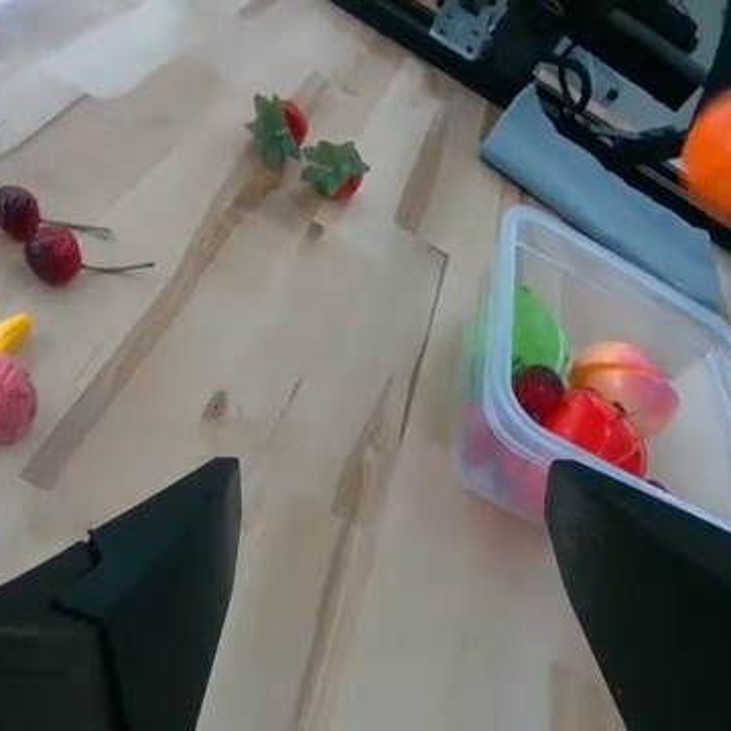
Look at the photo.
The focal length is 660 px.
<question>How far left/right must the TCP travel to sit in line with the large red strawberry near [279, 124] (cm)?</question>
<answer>left: 4.5 centimetres</answer>
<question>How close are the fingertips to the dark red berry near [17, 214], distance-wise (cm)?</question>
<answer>23.6 centimetres</answer>
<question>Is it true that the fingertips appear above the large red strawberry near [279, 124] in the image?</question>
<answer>no</answer>
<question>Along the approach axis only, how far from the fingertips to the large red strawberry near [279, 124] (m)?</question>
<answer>0.318 metres</answer>
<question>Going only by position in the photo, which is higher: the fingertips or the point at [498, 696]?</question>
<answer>the fingertips</answer>
